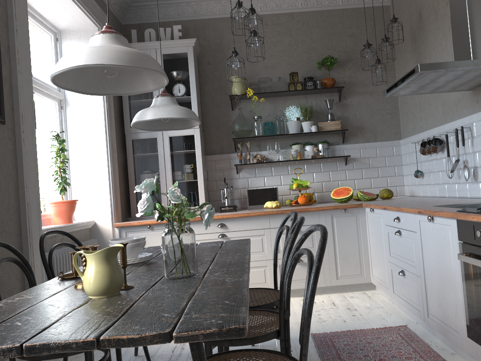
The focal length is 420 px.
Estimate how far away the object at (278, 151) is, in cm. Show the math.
Edge pixels: (275, 141), (279, 160)
Real span ≈ 22.1 cm
Span in pixels = √((279 − 275)² + (160 − 141)²) = 19 px
Depth = focal length × real span ÷ span in pixels = 420 × 22.1 ÷ 19 = 488.5 cm
